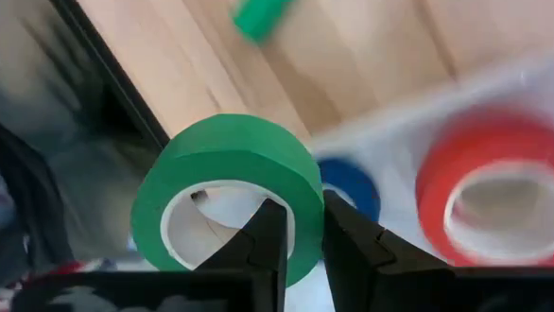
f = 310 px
Prompt: Is the camera more than 28 cm away from the surface at column 434, row 196?
Response: no

Prompt: what is distance of the surface at column 145, row 189 to the camera
Roughly is fine.
Response: about 9 cm

Prompt: Compared with the surface at column 52, row 102, is the surface at column 233, row 162 closer to the camera?
Response: yes

Prompt: am i right that the surface at column 515, row 101 is further from camera than the surface at column 243, row 101
Response: no

Prompt: the depth at the surface at column 326, row 181? Roughly is fine.
Response: about 19 cm

